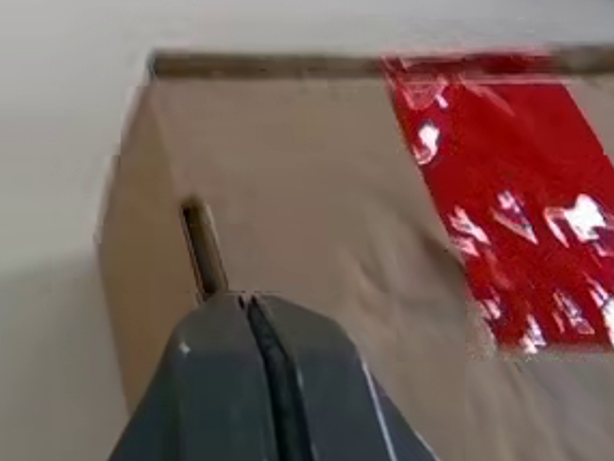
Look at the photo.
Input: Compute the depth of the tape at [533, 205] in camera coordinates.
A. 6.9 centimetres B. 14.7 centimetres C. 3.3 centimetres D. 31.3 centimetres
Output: B
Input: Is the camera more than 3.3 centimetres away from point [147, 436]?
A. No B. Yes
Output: B
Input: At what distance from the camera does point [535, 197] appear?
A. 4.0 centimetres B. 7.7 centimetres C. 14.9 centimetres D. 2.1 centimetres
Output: C
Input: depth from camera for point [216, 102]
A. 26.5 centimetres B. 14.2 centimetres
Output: B
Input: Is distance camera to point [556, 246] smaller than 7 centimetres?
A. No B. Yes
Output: A
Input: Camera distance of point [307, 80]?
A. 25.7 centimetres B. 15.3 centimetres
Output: B
